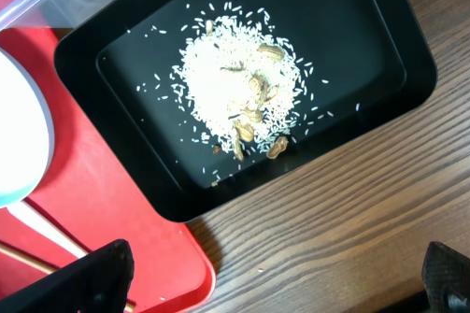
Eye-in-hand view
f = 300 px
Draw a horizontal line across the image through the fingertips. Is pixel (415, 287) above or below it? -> below
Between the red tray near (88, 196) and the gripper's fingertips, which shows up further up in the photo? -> the red tray near (88, 196)
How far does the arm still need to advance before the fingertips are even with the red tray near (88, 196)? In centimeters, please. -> 20.0
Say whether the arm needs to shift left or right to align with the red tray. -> left
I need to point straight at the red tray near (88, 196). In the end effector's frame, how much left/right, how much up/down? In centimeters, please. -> left: 20.7, down: 11.7
